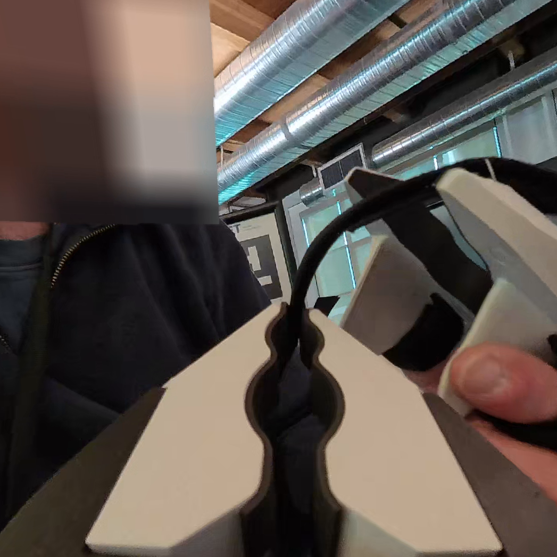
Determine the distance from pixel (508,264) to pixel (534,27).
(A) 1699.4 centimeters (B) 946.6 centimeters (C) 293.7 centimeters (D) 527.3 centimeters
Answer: (D) 527.3 centimeters
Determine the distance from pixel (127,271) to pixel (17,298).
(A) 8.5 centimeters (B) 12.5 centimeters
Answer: (A) 8.5 centimeters
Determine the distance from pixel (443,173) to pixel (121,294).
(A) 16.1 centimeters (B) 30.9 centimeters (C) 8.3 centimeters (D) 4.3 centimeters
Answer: (B) 30.9 centimeters
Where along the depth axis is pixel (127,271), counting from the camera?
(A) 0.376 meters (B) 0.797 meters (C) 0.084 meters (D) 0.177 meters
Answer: (A) 0.376 meters
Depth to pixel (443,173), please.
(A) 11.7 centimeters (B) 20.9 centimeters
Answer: (A) 11.7 centimeters
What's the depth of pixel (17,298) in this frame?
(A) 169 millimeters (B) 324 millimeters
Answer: (B) 324 millimeters
